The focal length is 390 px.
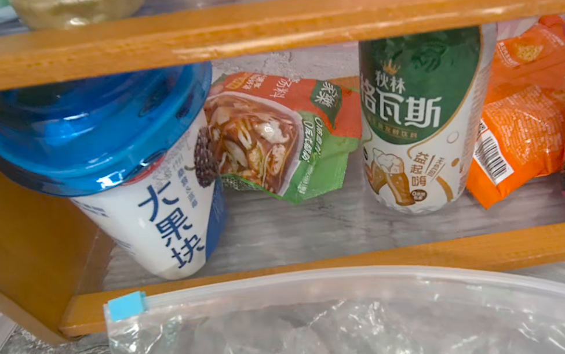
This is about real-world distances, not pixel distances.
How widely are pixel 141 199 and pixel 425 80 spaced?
0.131 meters

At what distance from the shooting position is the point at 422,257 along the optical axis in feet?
0.676

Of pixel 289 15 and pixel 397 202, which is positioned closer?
pixel 289 15

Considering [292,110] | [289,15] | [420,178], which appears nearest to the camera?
[289,15]

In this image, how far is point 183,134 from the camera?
18.7 cm

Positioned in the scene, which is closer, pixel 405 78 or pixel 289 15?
pixel 289 15

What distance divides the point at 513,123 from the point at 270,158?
15.2cm

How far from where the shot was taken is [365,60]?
0.180 m

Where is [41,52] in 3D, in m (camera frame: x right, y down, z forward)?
(-0.064, -0.031, 0.121)

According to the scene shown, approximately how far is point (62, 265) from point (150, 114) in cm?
11.4

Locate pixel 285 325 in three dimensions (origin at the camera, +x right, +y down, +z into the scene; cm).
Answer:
(0.3, 8.0, 22.0)

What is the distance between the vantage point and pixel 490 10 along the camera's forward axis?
4.27 inches

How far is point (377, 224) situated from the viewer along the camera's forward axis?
0.243 metres

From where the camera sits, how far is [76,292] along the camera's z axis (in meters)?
0.236

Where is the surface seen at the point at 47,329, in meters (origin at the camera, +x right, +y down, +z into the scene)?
(-0.118, 0.074, 0.215)

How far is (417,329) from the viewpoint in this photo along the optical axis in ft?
0.664

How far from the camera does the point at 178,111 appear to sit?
0.563ft

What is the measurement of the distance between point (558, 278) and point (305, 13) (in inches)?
8.01

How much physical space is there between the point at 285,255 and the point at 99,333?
11.5 cm

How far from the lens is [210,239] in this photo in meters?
0.231

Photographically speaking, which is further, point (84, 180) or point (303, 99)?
point (303, 99)

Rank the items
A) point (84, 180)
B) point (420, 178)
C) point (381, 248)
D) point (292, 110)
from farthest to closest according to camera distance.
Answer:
point (292, 110)
point (381, 248)
point (420, 178)
point (84, 180)

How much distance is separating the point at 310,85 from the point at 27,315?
0.665ft
